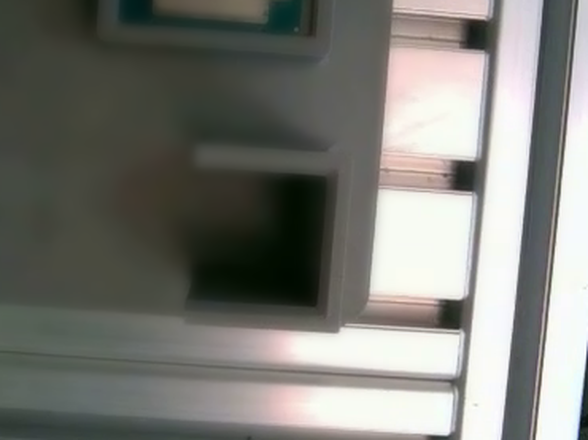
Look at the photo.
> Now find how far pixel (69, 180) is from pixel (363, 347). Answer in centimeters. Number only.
9.5
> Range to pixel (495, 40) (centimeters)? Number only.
17.8
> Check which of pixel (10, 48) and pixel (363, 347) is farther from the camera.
pixel (363, 347)
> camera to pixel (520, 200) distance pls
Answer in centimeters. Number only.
18.4
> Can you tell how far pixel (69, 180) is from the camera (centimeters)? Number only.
16.5
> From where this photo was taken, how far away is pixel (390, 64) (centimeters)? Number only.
17.6
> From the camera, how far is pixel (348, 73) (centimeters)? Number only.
16.8
